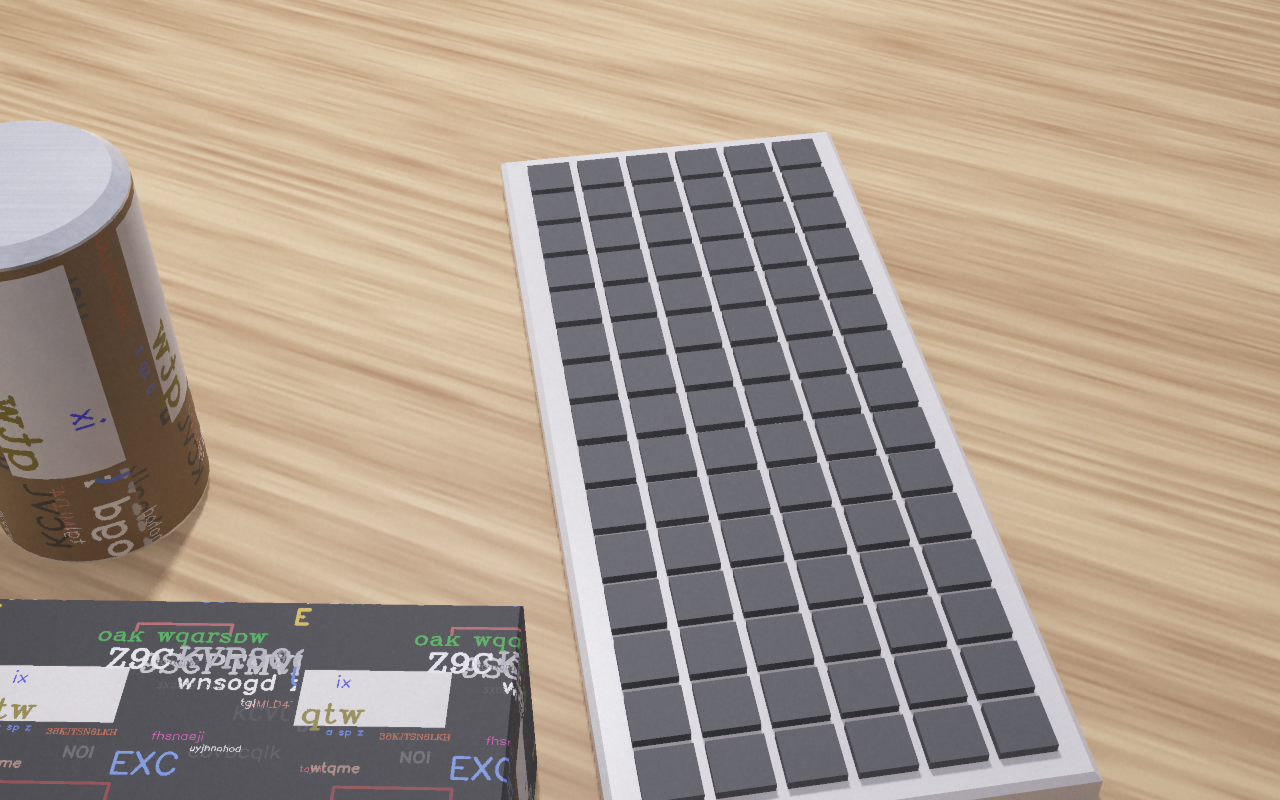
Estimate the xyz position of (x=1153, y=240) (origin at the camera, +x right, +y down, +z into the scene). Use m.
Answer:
(0.193, -0.060, 0.609)

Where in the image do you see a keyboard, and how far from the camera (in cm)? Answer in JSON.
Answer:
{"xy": [768, 495], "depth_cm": 49.8}

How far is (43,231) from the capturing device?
1.375ft

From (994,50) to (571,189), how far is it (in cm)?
21.7

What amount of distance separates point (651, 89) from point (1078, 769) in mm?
363

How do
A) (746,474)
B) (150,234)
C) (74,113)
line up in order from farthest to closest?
(74,113) → (150,234) → (746,474)

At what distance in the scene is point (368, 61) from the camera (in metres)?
0.70

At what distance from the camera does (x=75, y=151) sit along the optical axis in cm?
44.5

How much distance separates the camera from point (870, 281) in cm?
56.7

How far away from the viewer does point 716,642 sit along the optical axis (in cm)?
45.3

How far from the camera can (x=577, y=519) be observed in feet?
1.61

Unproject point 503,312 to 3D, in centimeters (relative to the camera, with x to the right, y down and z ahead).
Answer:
(-4.9, -3.1, 58.2)

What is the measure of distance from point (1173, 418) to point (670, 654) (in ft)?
0.66

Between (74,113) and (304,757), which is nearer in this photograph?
(304,757)

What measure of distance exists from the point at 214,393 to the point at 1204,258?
0.36 meters

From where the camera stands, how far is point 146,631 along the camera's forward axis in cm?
39.2

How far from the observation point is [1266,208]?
2.045 feet

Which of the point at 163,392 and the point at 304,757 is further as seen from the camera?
the point at 163,392
